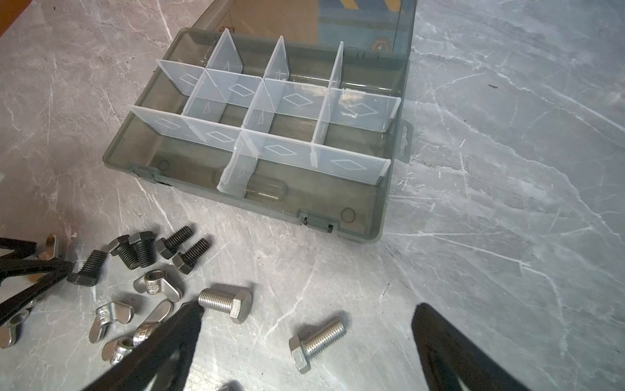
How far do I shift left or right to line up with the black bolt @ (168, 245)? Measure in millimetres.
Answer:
143 mm to the left
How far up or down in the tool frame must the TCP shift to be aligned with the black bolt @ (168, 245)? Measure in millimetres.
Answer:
67 mm down
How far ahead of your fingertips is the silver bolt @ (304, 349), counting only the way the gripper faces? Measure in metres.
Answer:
0.048 m
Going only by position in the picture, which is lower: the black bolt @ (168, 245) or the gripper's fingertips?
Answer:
the gripper's fingertips
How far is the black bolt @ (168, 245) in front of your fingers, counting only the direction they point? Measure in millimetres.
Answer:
123 mm
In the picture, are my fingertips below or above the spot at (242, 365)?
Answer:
above
